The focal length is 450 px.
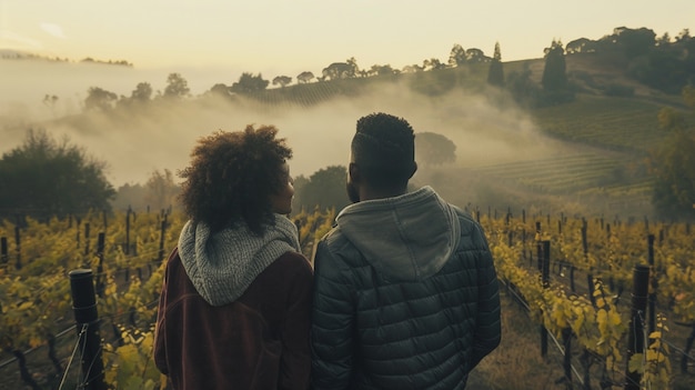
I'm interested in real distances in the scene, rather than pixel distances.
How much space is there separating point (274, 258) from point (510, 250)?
8401mm

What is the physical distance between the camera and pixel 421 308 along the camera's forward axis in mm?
1663

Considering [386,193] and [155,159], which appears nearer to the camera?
[386,193]

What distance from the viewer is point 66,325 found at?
23.4ft

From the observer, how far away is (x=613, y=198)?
37.4 metres

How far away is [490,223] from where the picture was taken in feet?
52.2

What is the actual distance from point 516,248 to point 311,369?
1026 centimetres

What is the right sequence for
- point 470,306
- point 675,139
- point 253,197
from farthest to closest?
point 675,139 → point 470,306 → point 253,197

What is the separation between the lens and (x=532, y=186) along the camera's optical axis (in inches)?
1703

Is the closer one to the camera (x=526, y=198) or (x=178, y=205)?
(x=178, y=205)

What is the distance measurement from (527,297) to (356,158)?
5487 millimetres

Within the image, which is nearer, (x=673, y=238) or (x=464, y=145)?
(x=673, y=238)

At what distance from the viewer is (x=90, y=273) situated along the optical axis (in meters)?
2.23

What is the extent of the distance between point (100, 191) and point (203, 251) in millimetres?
29146

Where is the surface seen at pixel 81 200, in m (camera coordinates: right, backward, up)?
(-15.37, -25.84, -0.32)

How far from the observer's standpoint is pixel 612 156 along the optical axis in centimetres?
4888

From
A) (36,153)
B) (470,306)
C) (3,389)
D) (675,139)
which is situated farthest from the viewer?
(675,139)

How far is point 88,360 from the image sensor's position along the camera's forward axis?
240 cm

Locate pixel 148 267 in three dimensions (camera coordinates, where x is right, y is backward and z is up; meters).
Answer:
(-5.22, -11.70, -1.89)

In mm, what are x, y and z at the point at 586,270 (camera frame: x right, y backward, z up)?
(4908, -9172, -1549)

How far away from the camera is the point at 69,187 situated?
83.4 feet

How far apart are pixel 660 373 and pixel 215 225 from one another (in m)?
3.98

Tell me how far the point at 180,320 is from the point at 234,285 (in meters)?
0.33
